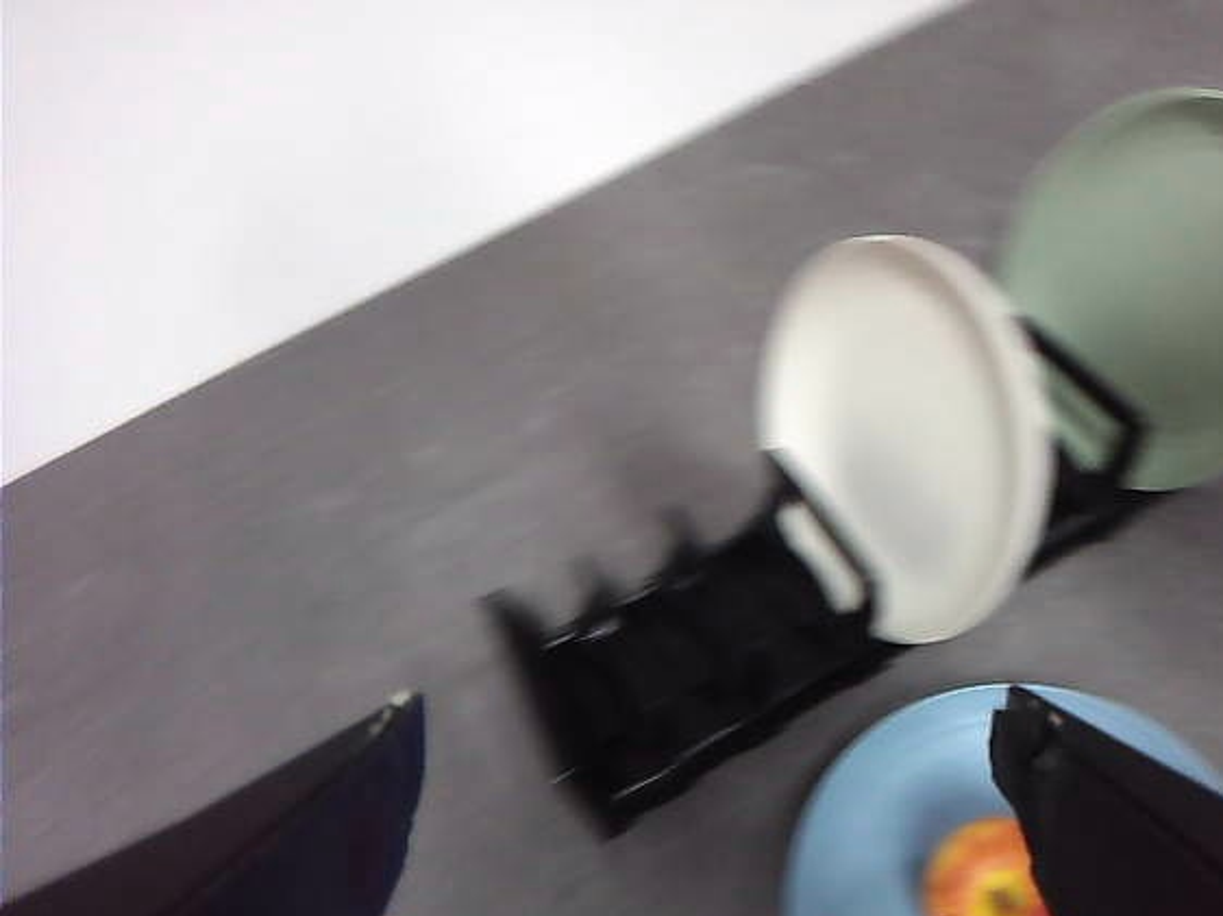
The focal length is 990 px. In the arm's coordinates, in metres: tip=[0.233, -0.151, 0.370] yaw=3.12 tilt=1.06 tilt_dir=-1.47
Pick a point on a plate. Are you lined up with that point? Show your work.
Plate: at (869, 871)
Going straight down, the gripper lands: below the image
Error right in the image ≈ -0.002 m
Error up in the image ≈ 0.104 m
Image right, in the arm's axes = (cos(yaw), sin(yaw)) = (cos(3.12), sin(3.12)) = (-1.000, 0.022)
Image up, in the arm's axes = (-sin(yaw), cos(yaw)) = (-0.022, -1.000)
Move = error right × image right + error up × image up = -0.002 × (-1.000, 0.022) + 0.104 × (-0.022, -1.000) = (0.000, -0.104) m
New position = tip + move = (0.233, -0.151) + (0.000, -0.104) = (0.233, -0.255) m
Distance to move = √(0.000² + (-0.104)²) = 0.104 m
Lined up (within 0.02 m)? 0.104 ≥ 0.02, so no
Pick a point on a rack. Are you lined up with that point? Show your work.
Rack: at (677, 675)
Going straight down, the gripper lands: below the image
Error right in the image ≈ -0.093 m
Error up in the image ≈ 0.211 m
Image right, in the arm's axes = (cos(yaw), sin(yaw)) = (cos(3.12), sin(3.12)) = (-1.000, 0.022)
Image up, in the arm's axes = (-sin(yaw), cos(yaw)) = (-0.022, -1.000)
Move = error right × image right + error up × image up = -0.093 × (-1.000, 0.022) + 0.211 × (-0.022, -1.000) = (0.088, -0.213) m
New position = tip + move = (0.233, -0.151) + (0.088, -0.213) = (0.321, -0.364) m
Distance to move = √(0.088² + (-0.213)²) = 0.230 m
Lined up (within 0.02 m)? 0.230 ≥ 0.02, so no
